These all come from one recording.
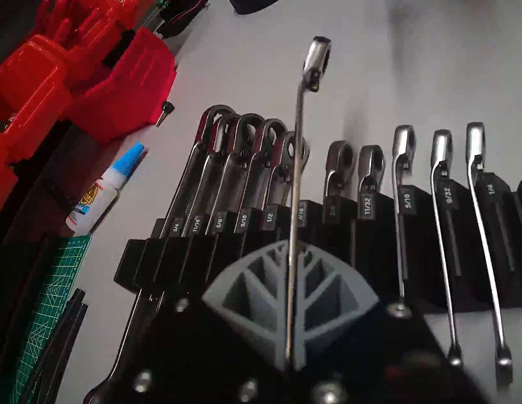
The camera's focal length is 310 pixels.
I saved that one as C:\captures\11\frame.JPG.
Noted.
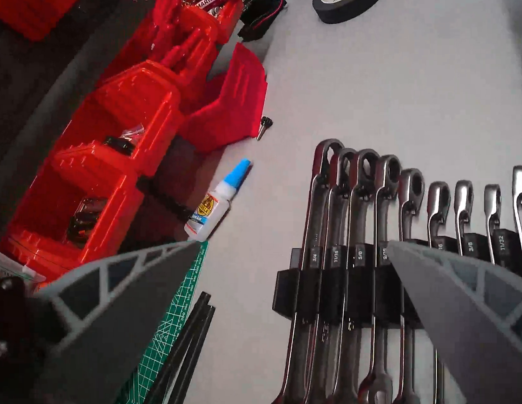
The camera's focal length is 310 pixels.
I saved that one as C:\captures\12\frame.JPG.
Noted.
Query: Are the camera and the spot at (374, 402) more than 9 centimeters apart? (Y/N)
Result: Y
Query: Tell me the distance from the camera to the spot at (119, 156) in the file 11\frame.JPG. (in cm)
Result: 37.0
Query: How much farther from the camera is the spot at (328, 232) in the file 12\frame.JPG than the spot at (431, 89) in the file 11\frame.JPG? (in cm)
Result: 5.5
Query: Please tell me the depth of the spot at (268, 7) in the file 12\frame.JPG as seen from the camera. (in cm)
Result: 52.4
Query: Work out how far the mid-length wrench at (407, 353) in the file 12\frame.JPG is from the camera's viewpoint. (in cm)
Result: 17.8
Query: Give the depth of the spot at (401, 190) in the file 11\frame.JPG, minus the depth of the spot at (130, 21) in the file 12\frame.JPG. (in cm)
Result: -33.3
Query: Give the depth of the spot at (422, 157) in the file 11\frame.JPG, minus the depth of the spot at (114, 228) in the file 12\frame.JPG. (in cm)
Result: -12.2
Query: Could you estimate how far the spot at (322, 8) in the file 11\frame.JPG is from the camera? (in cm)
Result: 31.5
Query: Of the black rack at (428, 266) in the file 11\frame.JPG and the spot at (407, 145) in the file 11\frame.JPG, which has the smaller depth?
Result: black rack at (428, 266) in the file 11\frame.JPG
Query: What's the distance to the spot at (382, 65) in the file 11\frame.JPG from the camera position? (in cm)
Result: 22.2
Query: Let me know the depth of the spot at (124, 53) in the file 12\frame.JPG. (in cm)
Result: 42.3
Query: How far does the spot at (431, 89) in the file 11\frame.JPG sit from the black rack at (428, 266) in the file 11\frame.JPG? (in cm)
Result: 12.9
